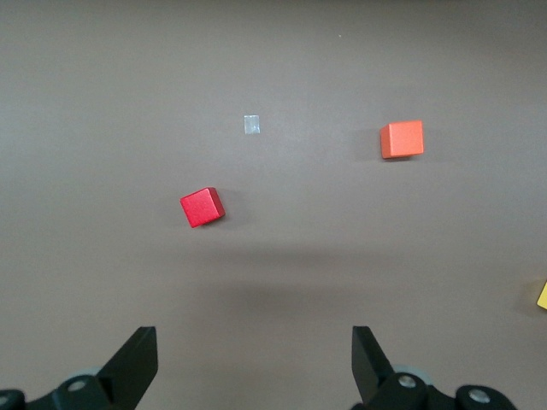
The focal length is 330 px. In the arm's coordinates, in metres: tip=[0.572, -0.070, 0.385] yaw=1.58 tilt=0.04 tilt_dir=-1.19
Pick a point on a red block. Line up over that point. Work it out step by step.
Red block: at (202, 207)
Going straight down, the gripper lands at: (280, 221)
Error right in the image ≈ -0.116 m
Error up in the image ≈ 0.029 m
Image right, in the arm's axes = (cos(yaw), sin(yaw)) = (cos(1.58), sin(1.58)) = (-0.009, 1.000)
Image up, in the arm's axes = (-sin(yaw), cos(yaw)) = (-1.000, -0.009)
Move = error right · image right + error up · image up = -0.116 · (-0.009, 1.000) + 0.029 · (-1.000, -0.009) = (-0.028, -0.116) m
Goal = tip + move = (0.572, -0.070) + (-0.028, -0.116) = (0.544, -0.186) m
Distance to move = √((-0.028)² + (-0.116)²) = 0.119 m
Lined up before the move (within 0.02 m)? 0.119 ≥ 0.02, so no
